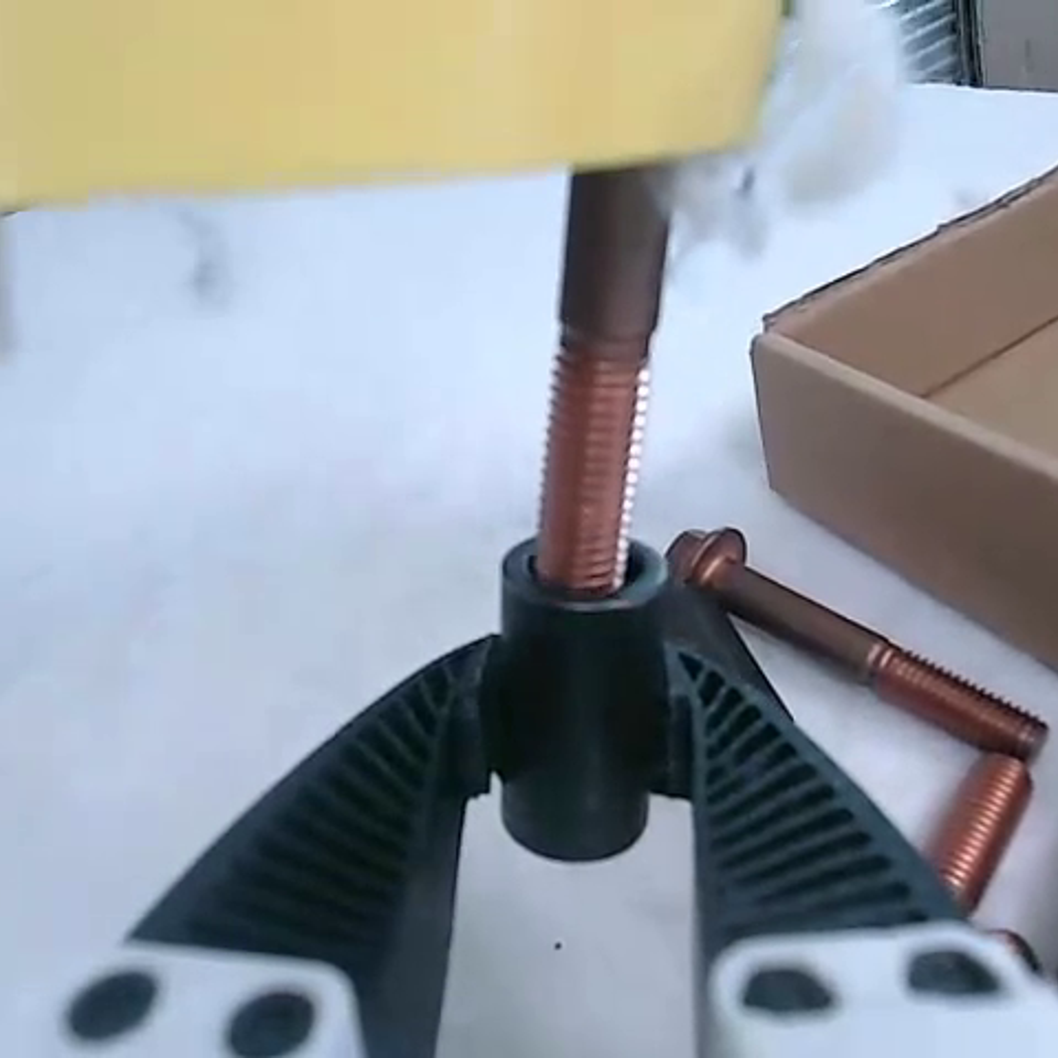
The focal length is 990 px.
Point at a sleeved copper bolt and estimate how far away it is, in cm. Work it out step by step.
Pixel: (706, 560)
Edge pixels: (680, 538), (1032, 757)
Apparent size = √((1032 - 680)² + (757 - 538)²) = 415 px
Real size ≈ 7.2 cm
Depth = focal length · real size / apparent size = 990 · 7.2 / 415 = 17.2 cm
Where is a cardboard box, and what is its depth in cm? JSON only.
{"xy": [1030, 408], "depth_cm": 23.9}
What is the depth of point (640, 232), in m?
0.087
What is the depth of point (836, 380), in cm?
18.1
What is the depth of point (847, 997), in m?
0.073
